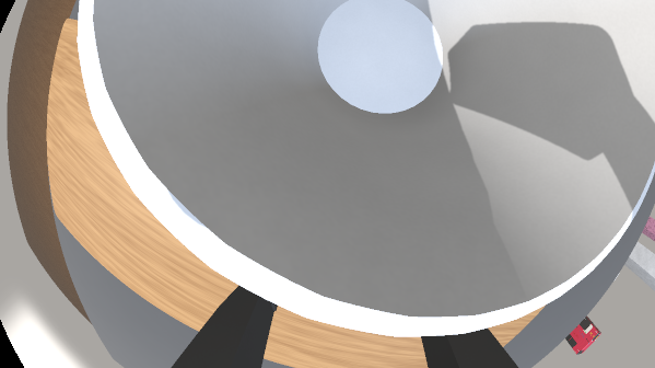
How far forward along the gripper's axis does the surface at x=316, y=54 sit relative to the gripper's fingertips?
around 0.4 in
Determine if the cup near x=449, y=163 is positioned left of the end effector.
nope
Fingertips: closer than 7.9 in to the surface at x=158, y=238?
yep
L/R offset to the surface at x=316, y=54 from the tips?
left: 0.5 in
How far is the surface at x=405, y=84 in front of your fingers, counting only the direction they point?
around 0.5 in
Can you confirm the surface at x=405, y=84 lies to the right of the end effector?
yep
